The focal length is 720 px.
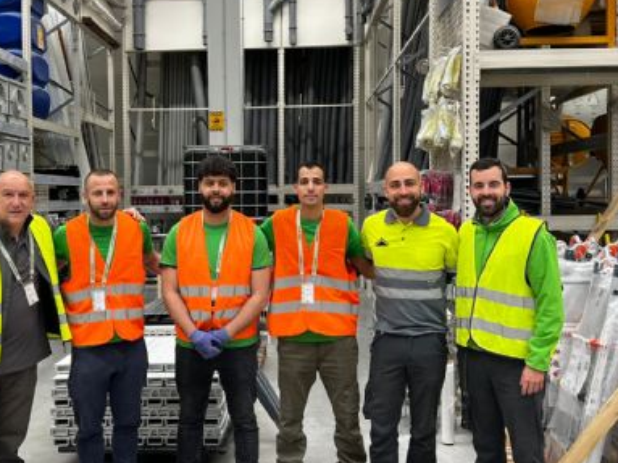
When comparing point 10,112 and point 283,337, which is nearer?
point 283,337

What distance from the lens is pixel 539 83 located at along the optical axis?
5.50m

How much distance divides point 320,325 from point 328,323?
1.4 inches

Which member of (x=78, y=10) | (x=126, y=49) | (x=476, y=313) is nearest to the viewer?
(x=476, y=313)

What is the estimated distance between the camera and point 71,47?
9.08 m

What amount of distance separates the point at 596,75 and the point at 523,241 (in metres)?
3.20

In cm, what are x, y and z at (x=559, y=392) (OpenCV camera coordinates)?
(122, 79, 366)

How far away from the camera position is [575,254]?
395cm

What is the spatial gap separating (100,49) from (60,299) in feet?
27.4

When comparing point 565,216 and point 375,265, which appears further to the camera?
point 565,216

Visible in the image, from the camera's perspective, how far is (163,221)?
10713 millimetres

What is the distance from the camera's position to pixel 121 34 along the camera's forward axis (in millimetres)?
10662

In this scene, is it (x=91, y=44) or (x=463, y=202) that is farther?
(x=91, y=44)

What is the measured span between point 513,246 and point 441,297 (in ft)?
1.26

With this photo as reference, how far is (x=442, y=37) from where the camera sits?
5.06 metres

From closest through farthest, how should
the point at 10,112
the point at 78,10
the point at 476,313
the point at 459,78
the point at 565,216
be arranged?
the point at 476,313, the point at 459,78, the point at 565,216, the point at 10,112, the point at 78,10

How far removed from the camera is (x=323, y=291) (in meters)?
3.16

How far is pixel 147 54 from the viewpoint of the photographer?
11.7 m

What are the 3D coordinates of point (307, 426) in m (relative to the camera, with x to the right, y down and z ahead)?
(-0.02, 1.22, 4.58)

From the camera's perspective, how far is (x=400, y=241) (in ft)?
10.1

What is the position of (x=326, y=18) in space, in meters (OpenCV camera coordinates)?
(0.25, -3.09, 10.47)

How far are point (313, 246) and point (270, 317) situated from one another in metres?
0.37

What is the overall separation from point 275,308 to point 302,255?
26 cm
